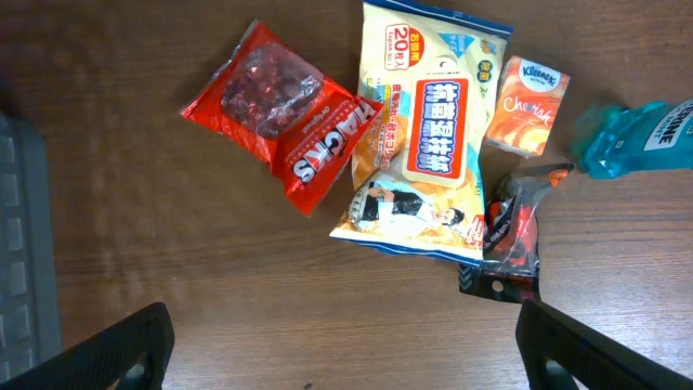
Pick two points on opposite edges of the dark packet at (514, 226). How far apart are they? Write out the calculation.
True size ~ 12.1 cm
Edge pixels: (495, 299), (530, 167)
Size in the image = sqrt((530 - 495)**2 + (299 - 167)**2) = 137 px
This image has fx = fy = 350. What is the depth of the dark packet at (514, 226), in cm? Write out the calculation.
Depth = focal length * true size / size in the image = 350 * 12.1 / 137 = 30.9 cm
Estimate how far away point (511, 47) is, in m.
0.330
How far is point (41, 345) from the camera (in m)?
0.318
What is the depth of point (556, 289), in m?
0.331
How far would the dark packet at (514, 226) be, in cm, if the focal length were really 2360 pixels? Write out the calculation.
Depth = focal length * true size / size in the image = 2360 * 12.1 / 137 = 208.4 cm
